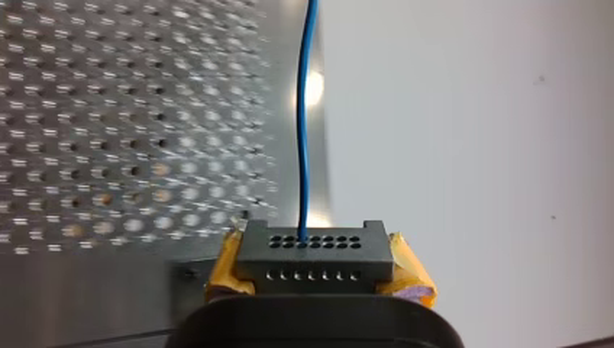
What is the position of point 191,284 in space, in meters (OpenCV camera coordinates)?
(-0.086, 0.073, 0.323)

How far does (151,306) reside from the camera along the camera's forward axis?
0.318 metres

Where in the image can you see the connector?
(314, 251)

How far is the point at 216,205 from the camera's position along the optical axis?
1.098ft

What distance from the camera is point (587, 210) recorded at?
433 millimetres

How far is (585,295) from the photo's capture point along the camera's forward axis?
43.0 centimetres

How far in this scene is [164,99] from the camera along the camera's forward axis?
32.9 centimetres

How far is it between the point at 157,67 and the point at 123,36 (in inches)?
1.23

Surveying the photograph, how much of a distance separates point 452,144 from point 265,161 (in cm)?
17.5

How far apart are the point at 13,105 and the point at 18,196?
0.208 ft

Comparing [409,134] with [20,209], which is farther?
[409,134]

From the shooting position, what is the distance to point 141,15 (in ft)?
1.079

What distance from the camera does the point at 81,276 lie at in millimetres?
306

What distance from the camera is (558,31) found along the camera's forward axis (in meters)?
0.436

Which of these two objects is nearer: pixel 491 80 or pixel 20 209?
pixel 20 209

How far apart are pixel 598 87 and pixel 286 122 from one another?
0.332 metres

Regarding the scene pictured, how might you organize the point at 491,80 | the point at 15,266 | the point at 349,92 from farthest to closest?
the point at 491,80
the point at 349,92
the point at 15,266

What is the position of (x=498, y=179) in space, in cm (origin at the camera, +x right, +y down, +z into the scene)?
(17.7, -0.7, 40.7)
